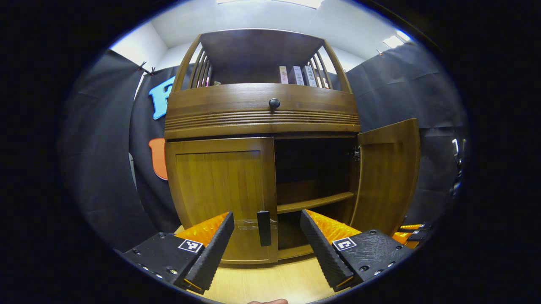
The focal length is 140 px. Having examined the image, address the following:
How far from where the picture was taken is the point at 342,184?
407 mm

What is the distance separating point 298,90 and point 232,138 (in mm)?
206

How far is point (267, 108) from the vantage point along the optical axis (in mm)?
281

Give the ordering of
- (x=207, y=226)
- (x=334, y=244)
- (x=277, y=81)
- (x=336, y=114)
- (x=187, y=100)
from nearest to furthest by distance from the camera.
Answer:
(x=334, y=244) < (x=207, y=226) < (x=187, y=100) < (x=336, y=114) < (x=277, y=81)

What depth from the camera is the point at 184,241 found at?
0.06 m

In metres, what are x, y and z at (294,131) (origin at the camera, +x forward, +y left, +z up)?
(0.290, -0.056, 0.057)

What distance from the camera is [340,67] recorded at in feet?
1.22

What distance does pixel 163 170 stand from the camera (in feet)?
1.98

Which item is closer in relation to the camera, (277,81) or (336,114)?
(336,114)

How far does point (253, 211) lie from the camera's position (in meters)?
0.29

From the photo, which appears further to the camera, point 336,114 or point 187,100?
point 336,114

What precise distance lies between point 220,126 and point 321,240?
10.60 inches

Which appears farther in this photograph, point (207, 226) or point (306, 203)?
point (306, 203)

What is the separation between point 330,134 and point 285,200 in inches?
9.37

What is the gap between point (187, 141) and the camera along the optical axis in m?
0.25

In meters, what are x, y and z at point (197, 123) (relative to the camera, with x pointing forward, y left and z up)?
(0.254, 0.154, 0.072)

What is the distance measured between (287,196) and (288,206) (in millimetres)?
81

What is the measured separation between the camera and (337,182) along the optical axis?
17.03 inches

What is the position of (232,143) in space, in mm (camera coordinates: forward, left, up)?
(269, 75, 24)

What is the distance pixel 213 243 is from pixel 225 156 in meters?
0.21

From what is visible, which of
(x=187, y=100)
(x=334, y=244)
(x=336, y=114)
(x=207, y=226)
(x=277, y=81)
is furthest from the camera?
(x=277, y=81)

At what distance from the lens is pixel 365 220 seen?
277 millimetres

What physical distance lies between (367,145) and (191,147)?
0.43m
